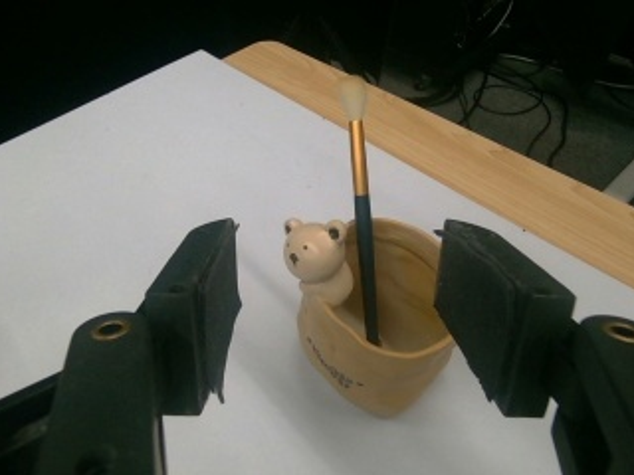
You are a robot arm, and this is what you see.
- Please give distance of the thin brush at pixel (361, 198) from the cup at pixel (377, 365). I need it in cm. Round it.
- Just about 7 centimeters.
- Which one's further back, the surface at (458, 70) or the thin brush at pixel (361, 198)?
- The surface at (458, 70), it's more distant.
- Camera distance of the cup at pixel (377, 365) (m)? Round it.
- 0.18 meters or so.
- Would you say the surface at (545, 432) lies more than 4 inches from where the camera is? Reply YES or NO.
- YES
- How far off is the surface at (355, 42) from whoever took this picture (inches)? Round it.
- Close to 56 inches.
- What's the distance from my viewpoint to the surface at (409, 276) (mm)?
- 239 millimeters from the camera.
